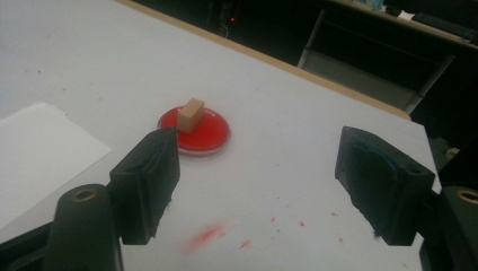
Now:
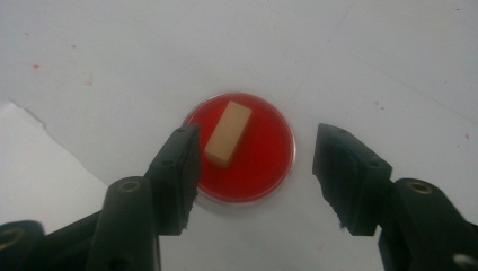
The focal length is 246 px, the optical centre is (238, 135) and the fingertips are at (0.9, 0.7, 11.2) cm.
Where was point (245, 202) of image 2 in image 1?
[203, 152]
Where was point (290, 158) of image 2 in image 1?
[228, 134]
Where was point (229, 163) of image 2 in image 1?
[192, 131]
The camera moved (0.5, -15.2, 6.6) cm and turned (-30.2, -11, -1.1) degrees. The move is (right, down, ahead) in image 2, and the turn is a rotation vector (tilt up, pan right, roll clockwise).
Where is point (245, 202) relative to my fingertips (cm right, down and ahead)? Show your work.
Match in image 1: (203, 152)
Lens distortion: small
With the camera's turn undone = (203, 152) rotated by (30.2, 11, 1.1) degrees = (251, 13)
Disparity in y = 13 - 202 = -189 px
Pixels from centre = 13 - 135 = -122 px
Depth = (focal length * move down - pixels from centre * move ahead) / disparity = (246 * (-15.2) - (-122) * 6.6) / (-189) = (-3739.2 - (-805.2)) / (-189) = -2934 / (-189) = 15.5 cm
Right of the camera = (x - centre x) * depth / focal length = (245 - 238) * 15.5 / 246 = 0.4 cm
Down from the camera = (y - centre y) * depth / focal length = (202 - 135) * 15.5 / 246 = 4.2 cm
Offset = (right, down, depth) - fingertips = (0.4, 4.2, 15.5) - (0.9, 0.7, 11.2) = (-0.5, 3.5, 4.3) cm
Between the fingers? no
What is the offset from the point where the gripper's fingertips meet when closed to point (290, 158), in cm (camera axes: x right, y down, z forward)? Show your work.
Match in image 1: (228, 134)
Lens distortion: small
With the camera's turn undone = (228, 134) rotated by (30.2, 11, 1.1) degrees = (280, -11)
Disparity in y = -11 - 158 = -169 px
Pixels from centre = -11 - 135 = -146 px
Depth = (focal length * move down - pixels from centre * move ahead) / disparity = (246 * (-15.2) - (-146) * 6.6) / (-169) = (-3739.2 - (-963.6)) / (-169) = -2775.6 / (-169) = 16.4 cm
Right of the camera = (x - centre x) * depth / focal length = (290 - 238) * 16.4 / 246 = 3.5 cm
Down from the camera = (y - centre y) * depth / focal length = (158 - 135) * 16.4 / 246 = 1.5 cm
Offset = (right, down, depth) - fingertips = (3.5, 1.5, 16.4) - (0.9, 0.7, 11.2) = (2.6, 0.8, 5.2) cm
Between the fingers? no
